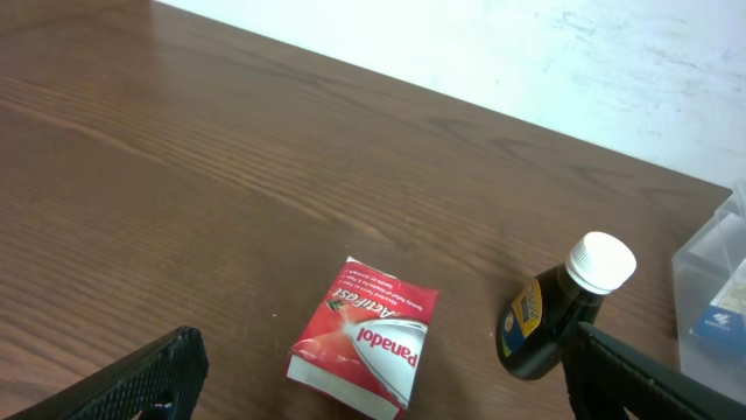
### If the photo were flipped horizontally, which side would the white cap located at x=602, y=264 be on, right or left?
left

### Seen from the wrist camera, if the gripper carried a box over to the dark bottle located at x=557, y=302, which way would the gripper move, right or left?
right

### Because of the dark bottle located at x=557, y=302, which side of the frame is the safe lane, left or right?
left

